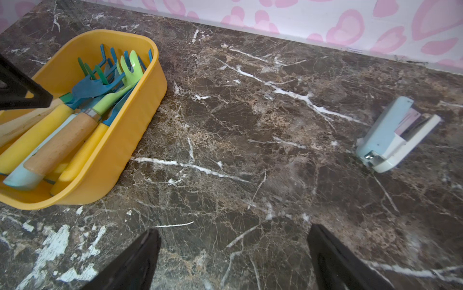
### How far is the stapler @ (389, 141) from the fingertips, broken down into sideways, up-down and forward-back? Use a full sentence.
The fingertips will meet the stapler @ (389, 141) after a gripper-frame move of 19.1 centimetres right, 0.3 centimetres up and 12.0 centimetres forward.

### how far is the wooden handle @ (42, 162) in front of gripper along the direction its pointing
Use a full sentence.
The approach depth from the fingertips to the wooden handle @ (42, 162) is about 10.4 centimetres.

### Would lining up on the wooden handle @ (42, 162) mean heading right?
No

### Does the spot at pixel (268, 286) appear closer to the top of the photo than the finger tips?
No.

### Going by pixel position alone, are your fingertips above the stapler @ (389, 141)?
No.

